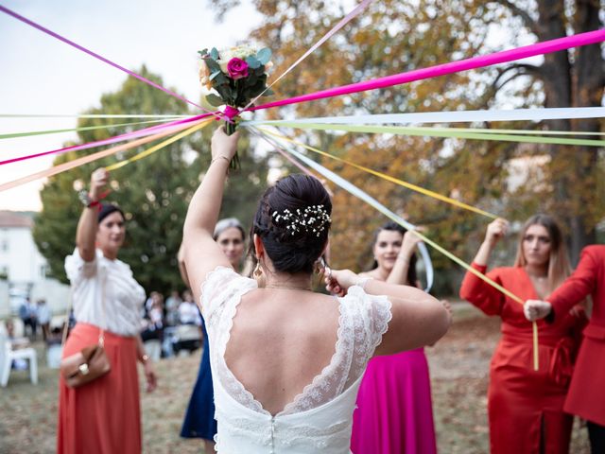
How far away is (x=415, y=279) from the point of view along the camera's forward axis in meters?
4.17

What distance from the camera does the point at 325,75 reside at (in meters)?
9.42

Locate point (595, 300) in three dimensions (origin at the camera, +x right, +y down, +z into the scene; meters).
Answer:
(1.89, 0.47, 3.80)

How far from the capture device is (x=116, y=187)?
2355 cm

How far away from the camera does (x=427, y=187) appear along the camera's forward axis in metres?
9.88

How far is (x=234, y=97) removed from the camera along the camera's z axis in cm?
232

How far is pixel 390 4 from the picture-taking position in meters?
8.15

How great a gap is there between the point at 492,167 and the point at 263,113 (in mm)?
4135

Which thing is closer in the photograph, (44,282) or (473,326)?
(473,326)

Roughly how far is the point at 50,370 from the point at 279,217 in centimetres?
1243

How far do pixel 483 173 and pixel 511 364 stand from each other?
595cm

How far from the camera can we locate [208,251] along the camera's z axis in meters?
1.94

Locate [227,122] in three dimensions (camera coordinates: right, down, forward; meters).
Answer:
(-0.30, -0.41, 2.30)

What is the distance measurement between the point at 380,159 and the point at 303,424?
7868 millimetres

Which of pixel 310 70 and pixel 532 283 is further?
pixel 310 70

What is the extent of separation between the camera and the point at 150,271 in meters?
24.4

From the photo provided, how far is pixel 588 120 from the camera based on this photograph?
8.78 meters

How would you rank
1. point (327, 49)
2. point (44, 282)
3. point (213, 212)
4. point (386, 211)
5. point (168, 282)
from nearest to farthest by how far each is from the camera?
point (213, 212) < point (386, 211) < point (327, 49) < point (168, 282) < point (44, 282)

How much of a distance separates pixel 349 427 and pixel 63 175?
899 inches

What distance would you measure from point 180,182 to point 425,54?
56.2ft

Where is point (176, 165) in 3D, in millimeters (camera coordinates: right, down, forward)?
(-5276, -2549, 24516)

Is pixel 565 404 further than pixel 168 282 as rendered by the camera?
No

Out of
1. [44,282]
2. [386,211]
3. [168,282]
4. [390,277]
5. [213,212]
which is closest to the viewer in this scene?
[213,212]
